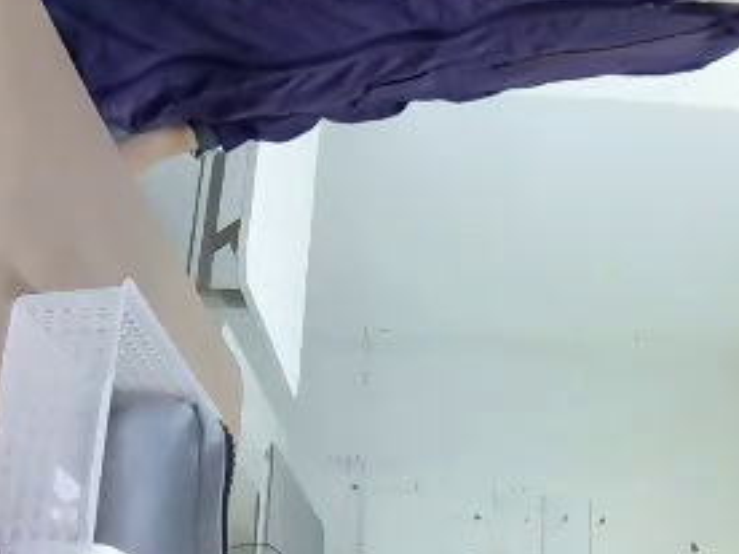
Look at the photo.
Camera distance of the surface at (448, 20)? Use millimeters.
720 millimeters

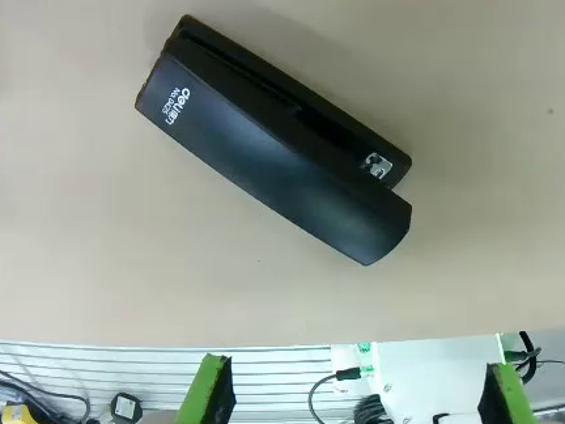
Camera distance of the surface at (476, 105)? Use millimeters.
190 millimeters

